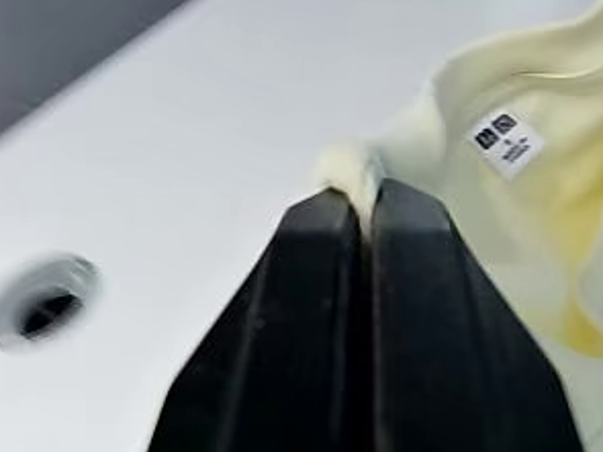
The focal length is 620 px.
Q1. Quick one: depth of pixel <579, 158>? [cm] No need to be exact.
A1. I'd estimate 15 cm.

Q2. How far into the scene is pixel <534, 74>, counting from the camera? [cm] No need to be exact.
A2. 14 cm.

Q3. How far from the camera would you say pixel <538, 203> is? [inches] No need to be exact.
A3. 6 in or so.

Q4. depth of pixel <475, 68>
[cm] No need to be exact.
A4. 14 cm.

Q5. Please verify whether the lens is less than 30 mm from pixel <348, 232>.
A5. no

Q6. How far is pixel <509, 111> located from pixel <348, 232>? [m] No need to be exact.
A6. Best guess: 0.08 m.

